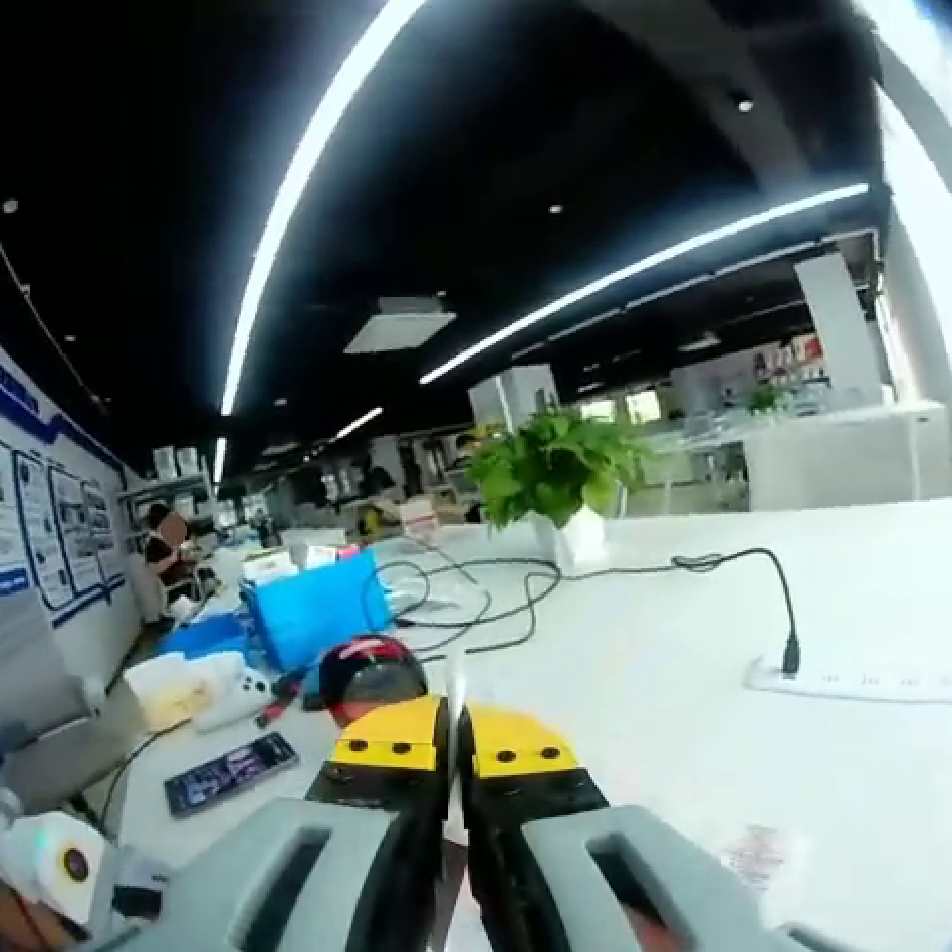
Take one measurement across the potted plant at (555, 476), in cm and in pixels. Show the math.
True span: about 27.1 cm
Endpoints: (487, 438), (612, 507)
Span in pixels = sqrt((612 - 487)^2 + (507 - 438)^2) = 143 px
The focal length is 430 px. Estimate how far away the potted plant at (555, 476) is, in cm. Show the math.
Depth = focal length * true span / span in pixels = 430 * 27.1 / 143 = 81.5 cm
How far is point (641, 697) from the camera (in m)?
0.351
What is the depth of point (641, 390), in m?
4.875
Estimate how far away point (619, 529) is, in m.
1.002
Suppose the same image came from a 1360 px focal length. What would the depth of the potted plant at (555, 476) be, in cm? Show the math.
Depth = focal length * true span / span in pixels = 1360 * 27.1 / 143 = 257.7 cm
